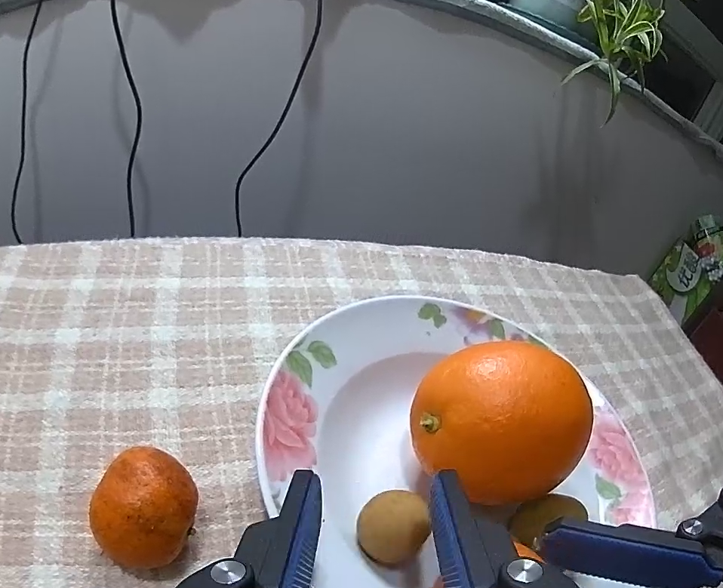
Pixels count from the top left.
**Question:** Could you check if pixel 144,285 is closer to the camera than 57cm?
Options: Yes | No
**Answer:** Yes

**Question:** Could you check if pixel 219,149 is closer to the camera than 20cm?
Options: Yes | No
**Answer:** No

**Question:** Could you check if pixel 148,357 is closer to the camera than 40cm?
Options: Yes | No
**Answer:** Yes

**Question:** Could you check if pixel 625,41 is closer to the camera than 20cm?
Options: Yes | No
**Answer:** No

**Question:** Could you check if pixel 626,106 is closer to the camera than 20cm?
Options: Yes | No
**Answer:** No

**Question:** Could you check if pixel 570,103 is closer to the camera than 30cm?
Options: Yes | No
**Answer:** No

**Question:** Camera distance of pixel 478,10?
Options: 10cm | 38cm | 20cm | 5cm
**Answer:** 38cm

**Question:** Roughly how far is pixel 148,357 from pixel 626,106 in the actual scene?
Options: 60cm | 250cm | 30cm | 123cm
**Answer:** 60cm

